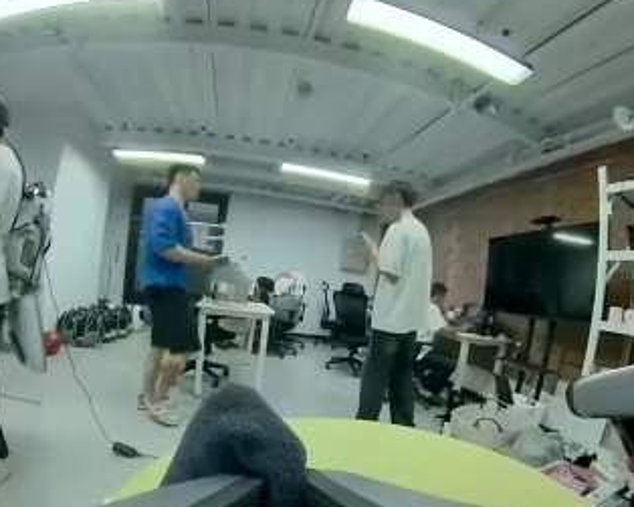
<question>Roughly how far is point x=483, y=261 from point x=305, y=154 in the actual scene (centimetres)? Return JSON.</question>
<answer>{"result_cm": 287}</answer>
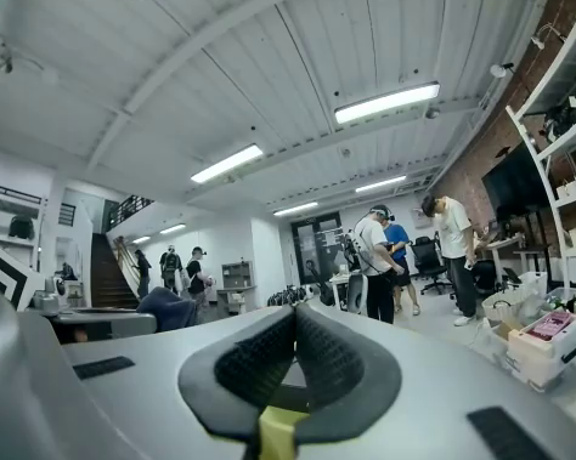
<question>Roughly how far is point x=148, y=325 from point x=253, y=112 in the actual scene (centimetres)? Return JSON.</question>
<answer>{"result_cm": 257}</answer>
